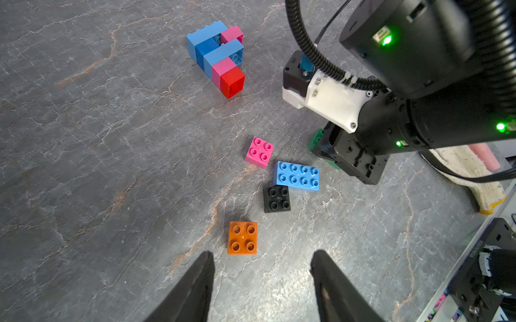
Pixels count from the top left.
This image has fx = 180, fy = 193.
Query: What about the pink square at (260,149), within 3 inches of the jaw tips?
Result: No.
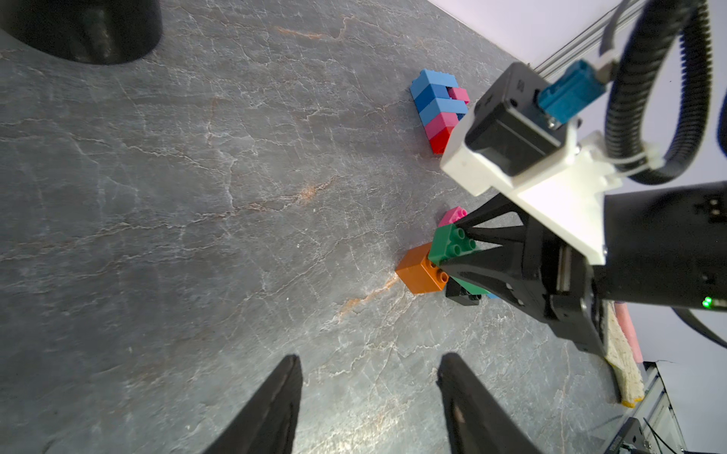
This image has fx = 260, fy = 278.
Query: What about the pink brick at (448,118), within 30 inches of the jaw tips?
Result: Yes.
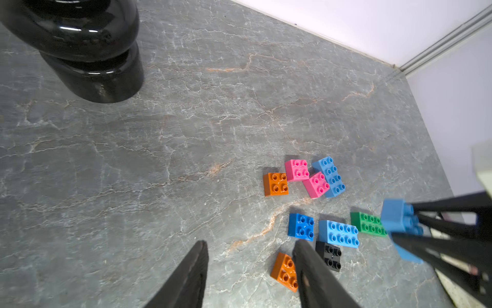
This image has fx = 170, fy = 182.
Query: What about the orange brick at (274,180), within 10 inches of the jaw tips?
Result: Yes.
